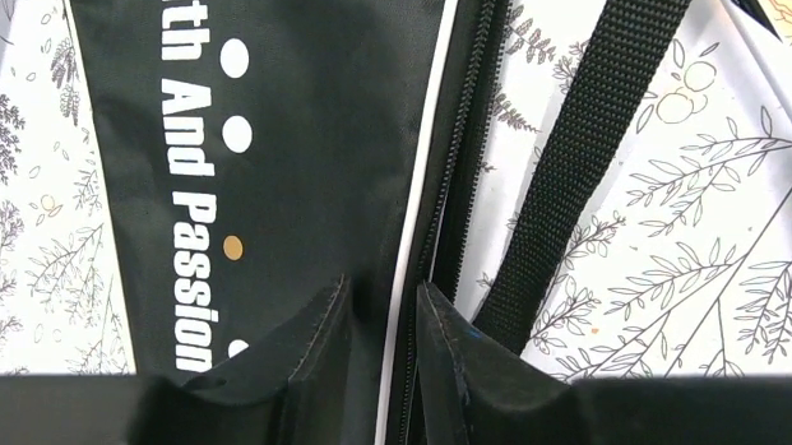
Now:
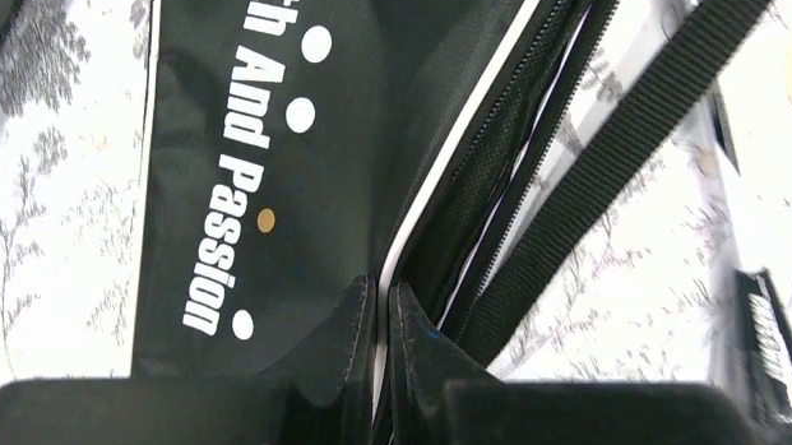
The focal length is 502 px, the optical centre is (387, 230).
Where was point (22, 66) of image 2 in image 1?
out of view
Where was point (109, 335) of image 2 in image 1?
hidden
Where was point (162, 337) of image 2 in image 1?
hidden
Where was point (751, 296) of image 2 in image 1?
moved
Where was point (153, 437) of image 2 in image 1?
on the gripper
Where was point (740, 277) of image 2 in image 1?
moved
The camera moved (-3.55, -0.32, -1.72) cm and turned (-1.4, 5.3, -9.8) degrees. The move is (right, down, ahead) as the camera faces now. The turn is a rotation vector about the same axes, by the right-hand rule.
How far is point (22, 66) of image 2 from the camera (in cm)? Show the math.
In image 1: out of view, so can't triangulate
Depth by eye: about 22.0 cm
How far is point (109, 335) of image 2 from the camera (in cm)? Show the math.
In image 1: hidden, so can't triangulate
Depth by eye: about 23.3 cm
